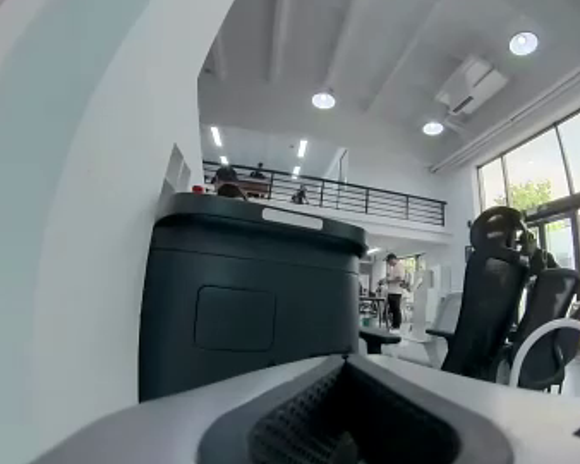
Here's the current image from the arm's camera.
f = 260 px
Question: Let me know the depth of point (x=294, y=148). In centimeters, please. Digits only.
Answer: 593

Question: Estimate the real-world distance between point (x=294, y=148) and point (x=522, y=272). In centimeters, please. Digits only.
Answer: 571

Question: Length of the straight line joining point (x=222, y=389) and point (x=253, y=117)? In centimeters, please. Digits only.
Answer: 612

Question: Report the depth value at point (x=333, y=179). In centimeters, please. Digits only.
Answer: 607

